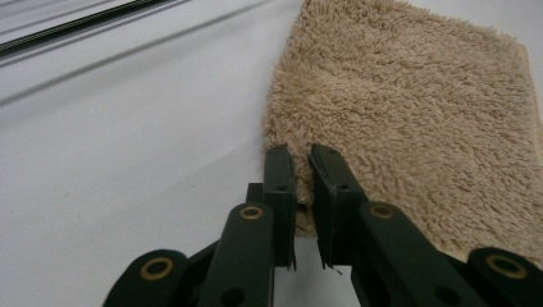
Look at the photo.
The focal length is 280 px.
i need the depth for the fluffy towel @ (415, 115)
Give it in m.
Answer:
about 0.102m
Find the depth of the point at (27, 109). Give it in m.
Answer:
about 0.112m
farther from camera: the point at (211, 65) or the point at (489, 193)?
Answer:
the point at (211, 65)
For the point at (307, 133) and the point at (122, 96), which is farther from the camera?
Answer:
the point at (122, 96)
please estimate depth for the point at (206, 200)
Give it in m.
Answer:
about 0.107m
